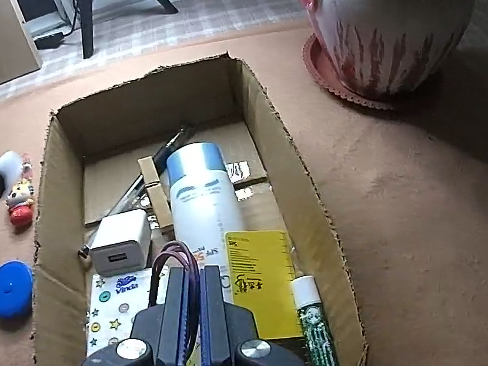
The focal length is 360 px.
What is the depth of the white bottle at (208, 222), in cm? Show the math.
Real size ≈ 4.6 cm
Edges: (174, 231), (241, 214)
Size in pixels = √((241 − 174)² + (231 − 214)²) = 69 px
Depth = focal length × real size ÷ size in pixels = 360 × 4.6 ÷ 69 = 24.0 cm
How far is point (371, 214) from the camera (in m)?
0.247
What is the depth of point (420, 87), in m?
0.306
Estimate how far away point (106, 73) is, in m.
0.427
